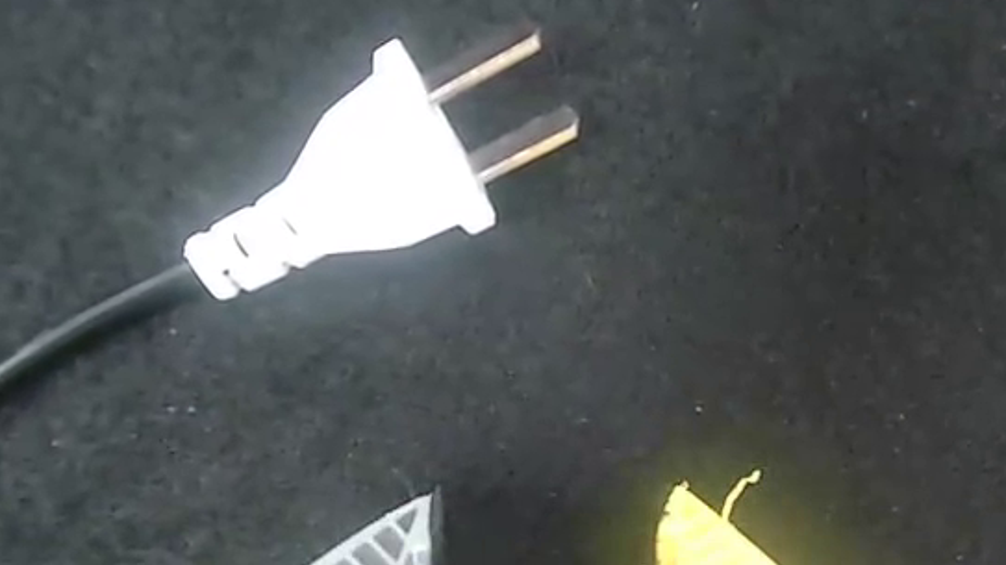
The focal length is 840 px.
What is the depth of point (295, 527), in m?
0.12
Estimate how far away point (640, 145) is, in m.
0.13
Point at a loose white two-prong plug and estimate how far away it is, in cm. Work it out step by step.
Location: (369, 167)
Edges: (324, 112), (444, 231)
Apparent size = sqrt((444 - 324)^2 + (231 - 112)^2) = 169 px
Real size: about 2.1 cm
Depth = focal length * real size / apparent size = 840 * 2.1 / 169 = 10.4 cm
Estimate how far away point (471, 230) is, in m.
0.11
